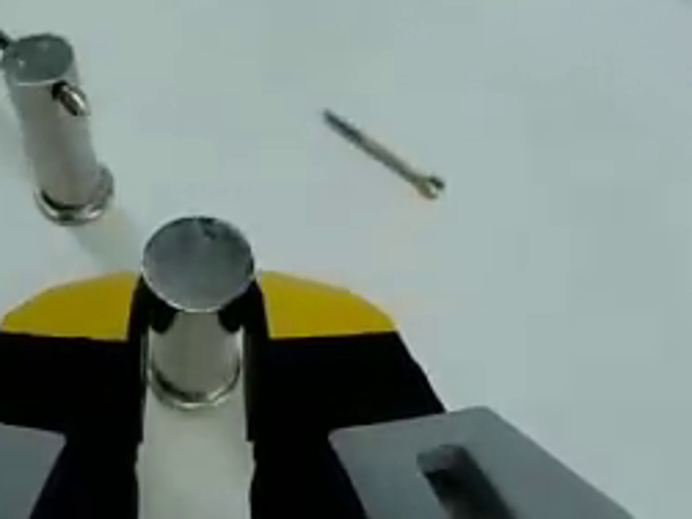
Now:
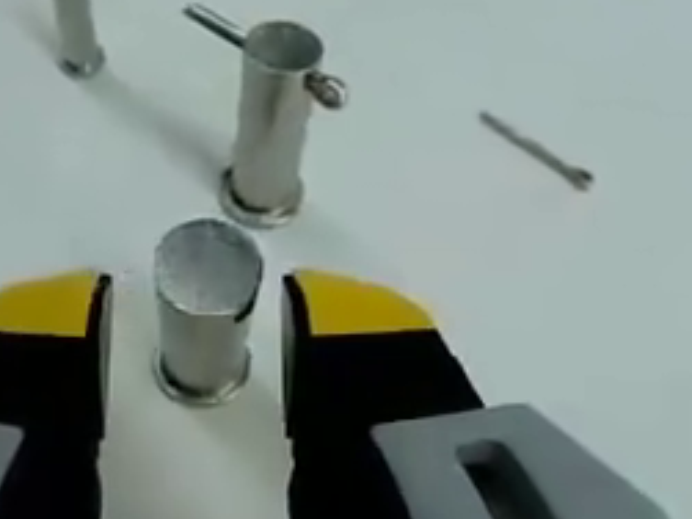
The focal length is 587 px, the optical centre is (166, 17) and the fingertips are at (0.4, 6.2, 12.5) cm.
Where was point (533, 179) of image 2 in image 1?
[379, 184]
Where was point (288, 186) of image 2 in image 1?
[92, 180]
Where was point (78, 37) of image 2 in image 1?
out of view
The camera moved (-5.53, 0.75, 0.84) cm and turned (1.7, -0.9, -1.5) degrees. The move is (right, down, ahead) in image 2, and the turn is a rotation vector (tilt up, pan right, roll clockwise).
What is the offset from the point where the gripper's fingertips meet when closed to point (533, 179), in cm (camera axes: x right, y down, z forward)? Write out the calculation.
Match in image 1: (379, 184)
Lens distortion: too large to triangulate
Estimated depth ~ 17.3 cm
Right of the camera ~ 13.0 cm
Down from the camera ~ 5.8 cm
From the fingertips = (right, down, depth) - fingertips = (13.0, 5.8, 17.3) - (0.4, 6.2, 12.5) = (12.6, -0.4, 4.8) cm
Is that point where the fingertips would close? no
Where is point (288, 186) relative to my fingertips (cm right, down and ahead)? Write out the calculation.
Match in image 1: (92, 180)
Lens distortion: small
Without the rotation = (92, 180) rotated by (-1.7, 0.9, 1.5) degrees = (96, 197)
Disparity in x = 96 - 288 = -192 px
Pixels from centre = 96 - 166 = -70 px
Depth = (focal length * move right - pixels from centre * move ahead) / disparity = (587 * (-5.53) - (-70) * 0.84) / (-192) = (-3246.11 - (-58.8)) / (-192) = -3187.31 / (-192) = 16.6 cm
Right of the camera ~ 3.6 cm
Down from the camera ~ 5.0 cm
From the fingertips = (right, down, depth) - fingertips = (3.6, 5.0, 16.6) - (0.4, 6.2, 12.5) = (3.2, -1.2, 4.1) cm
Is that point where the fingertips would close? no
